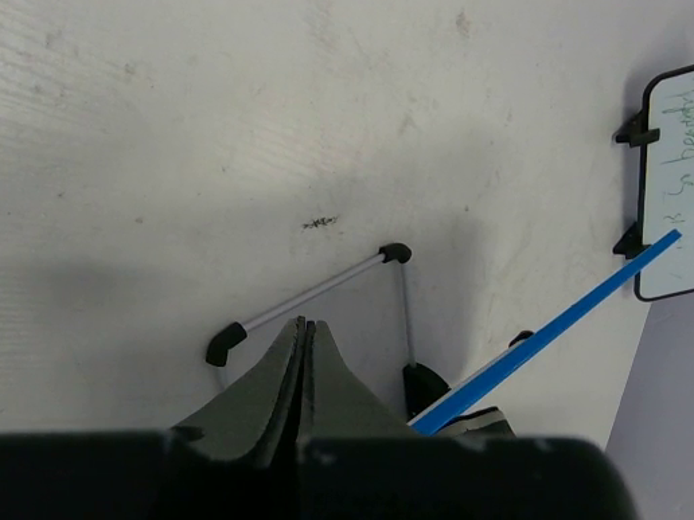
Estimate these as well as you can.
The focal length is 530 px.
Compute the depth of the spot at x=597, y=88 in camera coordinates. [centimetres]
approx. 51.9 centimetres

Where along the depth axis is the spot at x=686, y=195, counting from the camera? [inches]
approx. 23.9 inches

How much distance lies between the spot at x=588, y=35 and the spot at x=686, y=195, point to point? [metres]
approx. 0.246 metres

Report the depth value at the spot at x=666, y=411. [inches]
approx. 32.3 inches

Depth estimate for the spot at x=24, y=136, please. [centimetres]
approx. 19.5 centimetres

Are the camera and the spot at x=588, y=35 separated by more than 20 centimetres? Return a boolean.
true

